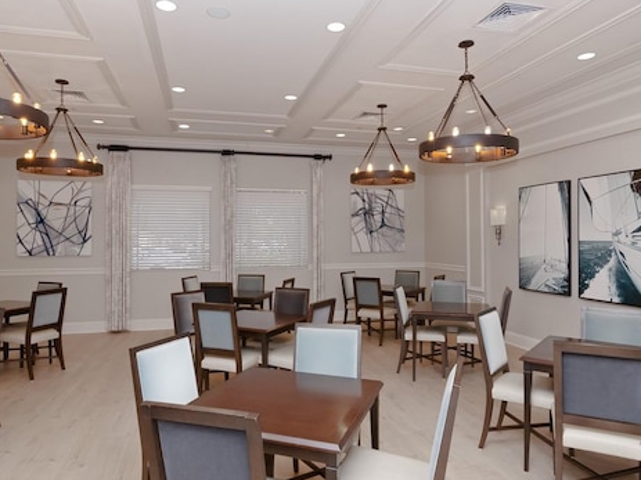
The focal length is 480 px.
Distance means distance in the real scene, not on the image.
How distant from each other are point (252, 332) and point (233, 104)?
3.17 meters

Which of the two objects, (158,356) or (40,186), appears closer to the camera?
(158,356)

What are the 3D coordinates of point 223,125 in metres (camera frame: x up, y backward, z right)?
(1.71, -7.09, -1.44)

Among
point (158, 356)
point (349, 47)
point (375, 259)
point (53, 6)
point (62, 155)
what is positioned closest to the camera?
point (158, 356)

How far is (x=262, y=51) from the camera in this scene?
432cm

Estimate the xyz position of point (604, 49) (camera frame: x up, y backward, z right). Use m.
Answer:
(1.69, -4.20, 2.52)

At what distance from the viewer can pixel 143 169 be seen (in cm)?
798

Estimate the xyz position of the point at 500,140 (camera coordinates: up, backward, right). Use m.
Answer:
(0.81, -3.87, 1.46)

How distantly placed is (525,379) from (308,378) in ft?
4.85

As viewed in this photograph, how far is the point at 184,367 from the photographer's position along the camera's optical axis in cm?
278

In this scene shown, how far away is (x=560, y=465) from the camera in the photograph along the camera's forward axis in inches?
105

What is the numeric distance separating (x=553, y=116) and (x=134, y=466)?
5.68 metres

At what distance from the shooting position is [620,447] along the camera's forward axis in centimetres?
254

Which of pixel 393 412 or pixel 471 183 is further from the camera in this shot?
pixel 471 183

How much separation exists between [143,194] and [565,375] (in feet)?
23.0

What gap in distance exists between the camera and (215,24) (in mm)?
3738

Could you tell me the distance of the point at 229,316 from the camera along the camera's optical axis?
402 centimetres

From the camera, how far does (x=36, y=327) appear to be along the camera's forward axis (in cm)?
537

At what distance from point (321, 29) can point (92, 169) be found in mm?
3389

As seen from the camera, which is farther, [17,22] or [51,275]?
[51,275]

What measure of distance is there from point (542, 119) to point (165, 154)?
5.78 m

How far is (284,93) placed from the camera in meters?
5.58

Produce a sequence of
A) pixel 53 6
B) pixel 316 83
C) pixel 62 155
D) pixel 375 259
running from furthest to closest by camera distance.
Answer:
pixel 375 259, pixel 62 155, pixel 316 83, pixel 53 6
